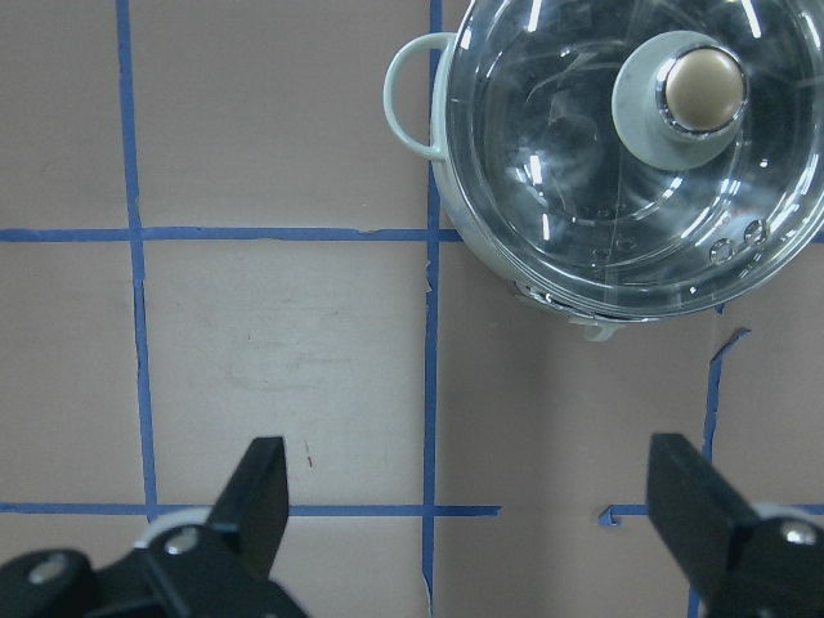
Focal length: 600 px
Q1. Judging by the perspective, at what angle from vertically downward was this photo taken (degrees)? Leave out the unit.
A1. 5

